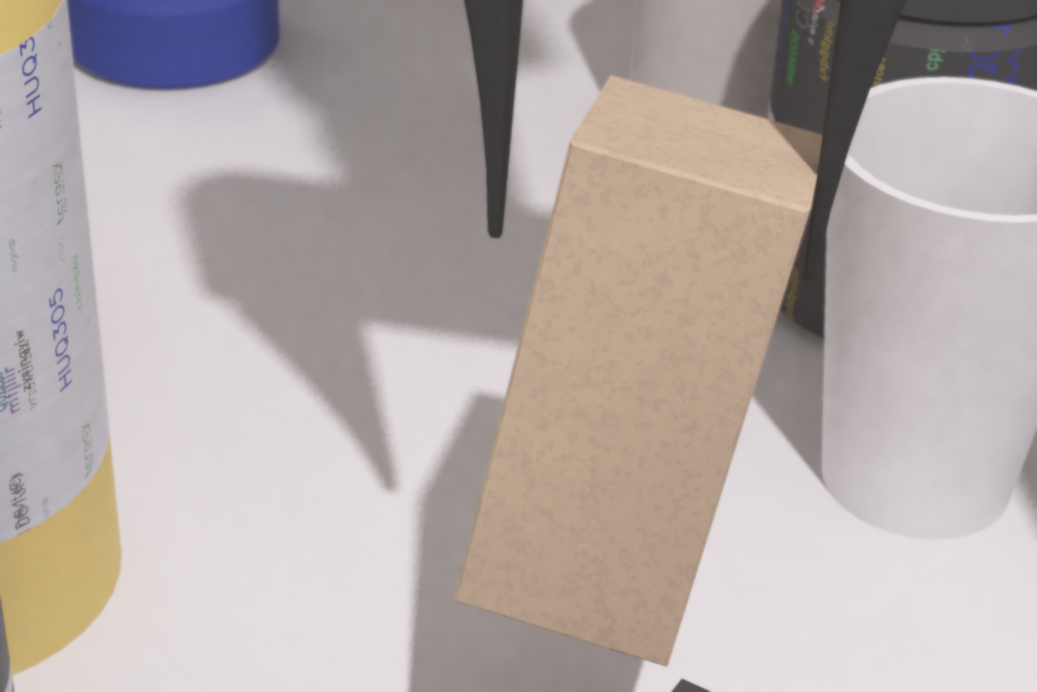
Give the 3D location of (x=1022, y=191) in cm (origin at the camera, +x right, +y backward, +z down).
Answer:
(13.1, -51.2, -4.0)

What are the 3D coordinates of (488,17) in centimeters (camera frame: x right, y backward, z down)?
(-0.6, -38.2, -6.4)

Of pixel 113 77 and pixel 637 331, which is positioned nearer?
pixel 637 331

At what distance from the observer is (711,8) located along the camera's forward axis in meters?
0.627

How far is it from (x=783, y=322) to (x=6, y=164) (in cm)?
27.5

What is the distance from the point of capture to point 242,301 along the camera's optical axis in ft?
1.957

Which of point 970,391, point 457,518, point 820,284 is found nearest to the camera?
point 970,391

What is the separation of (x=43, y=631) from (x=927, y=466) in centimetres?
22.2

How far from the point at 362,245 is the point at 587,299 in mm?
254

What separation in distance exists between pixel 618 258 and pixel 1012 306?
132mm

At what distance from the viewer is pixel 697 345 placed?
0.380 meters

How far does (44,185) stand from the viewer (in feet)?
1.343

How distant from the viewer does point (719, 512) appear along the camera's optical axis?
0.522 meters

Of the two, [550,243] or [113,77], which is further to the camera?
[113,77]

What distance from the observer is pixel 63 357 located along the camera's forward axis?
0.434 metres

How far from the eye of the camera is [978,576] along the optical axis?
1.654ft

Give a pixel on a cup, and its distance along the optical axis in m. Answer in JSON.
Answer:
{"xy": [932, 307], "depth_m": 0.468}

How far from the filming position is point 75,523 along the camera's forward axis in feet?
1.502
